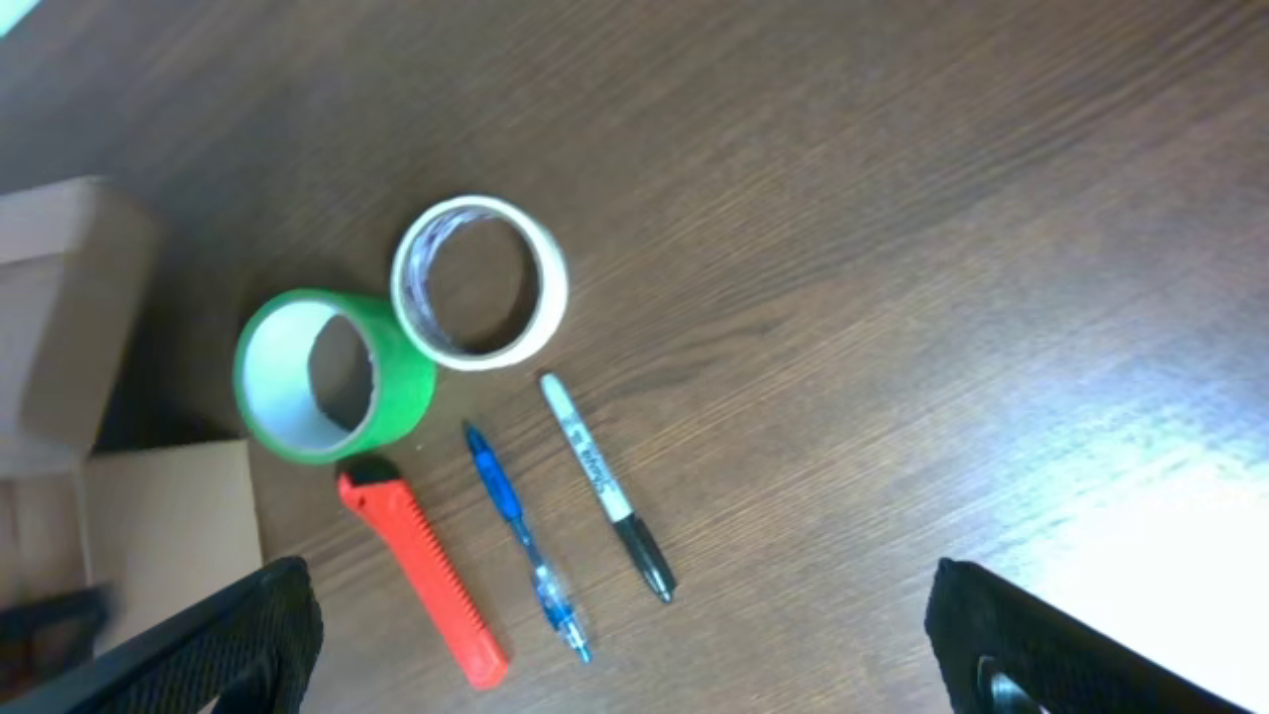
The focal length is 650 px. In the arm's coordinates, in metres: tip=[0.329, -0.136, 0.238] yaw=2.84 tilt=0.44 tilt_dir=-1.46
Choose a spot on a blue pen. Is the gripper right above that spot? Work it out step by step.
Blue pen: at (548, 584)
Spot straight below the gripper: (717, 410)
Gap right in the picture ≈ -0.090 m
Gap up in the picture ≈ -0.098 m
Picture right, in the arm's axes = (cos(yaw), sin(yaw)) = (cos(2.84), sin(2.84)) = (-0.955, 0.297)
Picture up, in the arm's axes = (-sin(yaw), cos(yaw)) = (-0.297, -0.955)
Move = gap right × picture right + gap up × picture up = -0.090 × (-0.955, 0.297) + (-0.098) × (-0.297, -0.955) = (0.115, 0.067) m
New position = tip + move = (0.329, -0.136) + (0.115, 0.067) = (0.444, -0.069) m
Distance to move = √(0.115² + 0.067²) = 0.133 m
Lined up (within 0.02 m)? 0.133 ≥ 0.02, so no
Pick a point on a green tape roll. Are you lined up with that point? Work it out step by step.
Green tape roll: at (292, 427)
Spot straight below the gripper: (717, 410)
Gap right in the picture ≈ -0.227 m
Gap up in the picture ≈ -0.013 m
Picture right, in the arm's axes = (cos(yaw), sin(yaw)) = (cos(2.84), sin(2.84)) = (-0.955, 0.297)
Picture up, in the arm's axes = (-sin(yaw), cos(yaw)) = (-0.297, -0.955)
Move = gap right × picture right + gap up × picture up = -0.227 × (-0.955, 0.297) + (-0.013) × (-0.297, -0.955) = (0.221, -0.055) m
New position = tip + move = (0.329, -0.136) + (0.221, -0.055) = (0.550, -0.191) m
Distance to move = √(0.221² + (-0.055)²) = 0.228 m
Lined up (within 0.02 m)? 0.228 ≥ 0.02, so no
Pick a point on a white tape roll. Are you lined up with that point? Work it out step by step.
White tape roll: at (468, 209)
Spot straight below the gripper: (717, 410)
Gap right in the picture ≈ -0.130 m
Gap up in the picture ≈ 0.104 m
Picture right, in the arm's axes = (cos(yaw), sin(yaw)) = (cos(2.84), sin(2.84)) = (-0.955, 0.297)
Picture up, in the arm's axes = (-sin(yaw), cos(yaw)) = (-0.297, -0.955)
Move = gap right × picture right + gap up × picture up = -0.130 × (-0.955, 0.297) + 0.104 × (-0.297, -0.955) = (0.093, -0.138) m
New position = tip + move = (0.329, -0.136) + (0.093, -0.138) = (0.422, -0.274) m
Distance to move = √(0.093² + (-0.138)²) = 0.166 m
Lined up (within 0.02 m)? 0.166 ≥ 0.02, so no
